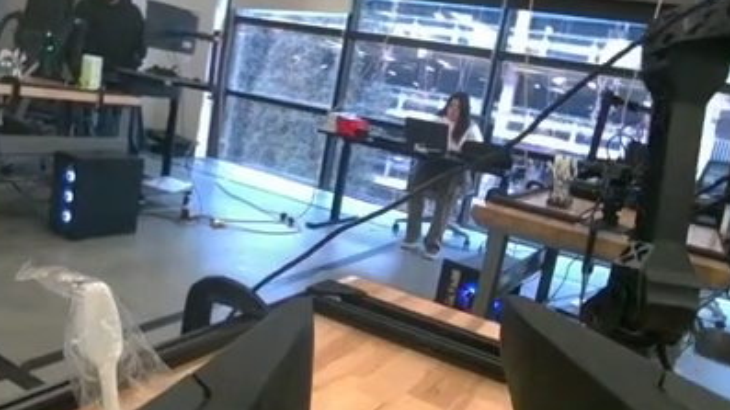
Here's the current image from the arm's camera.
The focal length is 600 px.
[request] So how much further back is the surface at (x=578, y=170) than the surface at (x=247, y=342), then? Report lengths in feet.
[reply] 6.4
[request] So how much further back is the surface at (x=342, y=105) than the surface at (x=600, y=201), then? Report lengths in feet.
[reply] 10.7
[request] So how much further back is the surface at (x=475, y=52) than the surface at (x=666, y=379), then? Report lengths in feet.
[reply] 14.9
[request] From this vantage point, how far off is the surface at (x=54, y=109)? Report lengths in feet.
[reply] 11.5
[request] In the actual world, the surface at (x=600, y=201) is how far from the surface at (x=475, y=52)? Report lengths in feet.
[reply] 9.8
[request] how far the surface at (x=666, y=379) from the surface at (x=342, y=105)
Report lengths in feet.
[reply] 16.9
